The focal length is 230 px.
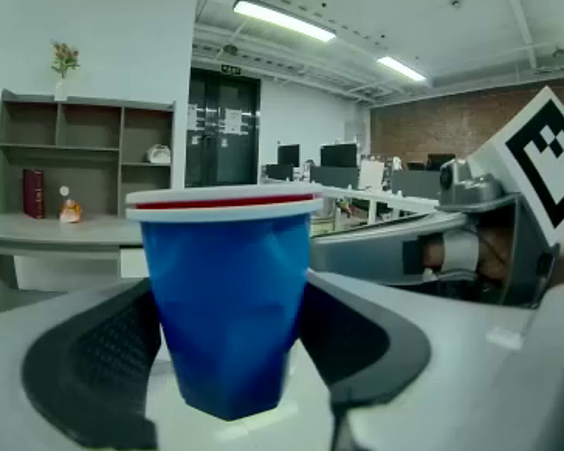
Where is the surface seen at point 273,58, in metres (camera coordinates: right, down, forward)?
(-0.017, -2.810, 3.357)

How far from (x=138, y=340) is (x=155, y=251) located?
0.034 metres

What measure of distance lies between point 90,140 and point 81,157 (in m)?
0.103

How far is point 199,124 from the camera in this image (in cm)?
331.9

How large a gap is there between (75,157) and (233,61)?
132.47 inches

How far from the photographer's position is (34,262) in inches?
32.11

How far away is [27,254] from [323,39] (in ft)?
10.173

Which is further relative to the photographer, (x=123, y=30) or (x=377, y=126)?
(x=377, y=126)

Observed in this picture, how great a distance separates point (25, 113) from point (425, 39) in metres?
4.547

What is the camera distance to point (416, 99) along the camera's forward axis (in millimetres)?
4537

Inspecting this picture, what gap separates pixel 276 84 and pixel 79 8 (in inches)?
148.77

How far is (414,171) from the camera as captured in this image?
218.8 cm

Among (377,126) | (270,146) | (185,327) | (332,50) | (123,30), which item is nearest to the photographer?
(185,327)

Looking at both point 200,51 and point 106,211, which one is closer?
point 106,211

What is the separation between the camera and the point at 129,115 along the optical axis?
94.2 cm

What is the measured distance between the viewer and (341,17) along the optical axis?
90.15 inches

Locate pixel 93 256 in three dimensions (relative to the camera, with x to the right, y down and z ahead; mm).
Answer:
(-670, 151, 697)

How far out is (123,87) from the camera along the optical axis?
0.873 metres

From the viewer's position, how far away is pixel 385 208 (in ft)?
12.144

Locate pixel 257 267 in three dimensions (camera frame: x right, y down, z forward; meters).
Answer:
(-0.006, 0.012, 0.066)

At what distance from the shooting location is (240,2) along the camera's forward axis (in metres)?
1.426

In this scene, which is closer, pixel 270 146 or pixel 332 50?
pixel 332 50

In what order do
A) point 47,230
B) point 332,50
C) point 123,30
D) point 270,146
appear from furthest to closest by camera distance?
point 270,146 → point 332,50 → point 123,30 → point 47,230
